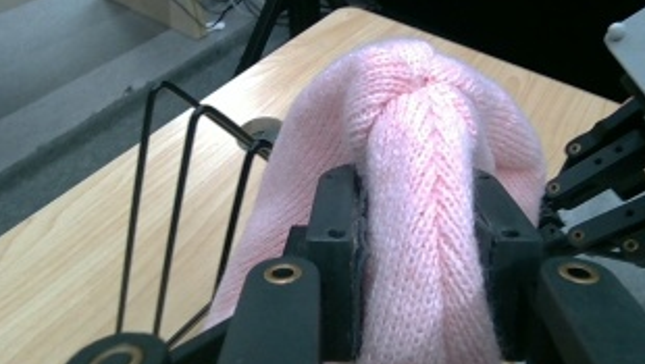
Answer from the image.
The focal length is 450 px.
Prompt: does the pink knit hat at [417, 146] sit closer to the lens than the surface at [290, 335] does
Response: Nope

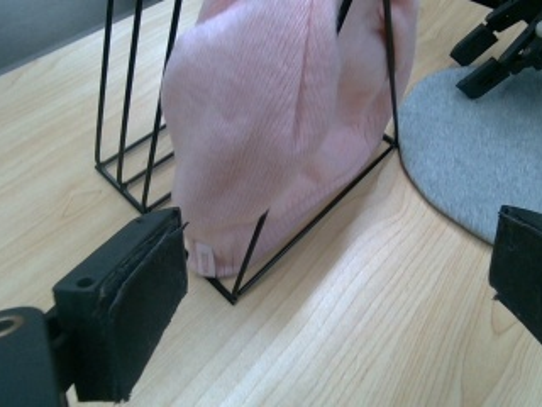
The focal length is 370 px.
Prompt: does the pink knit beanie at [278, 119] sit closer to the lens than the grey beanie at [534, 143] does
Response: Yep

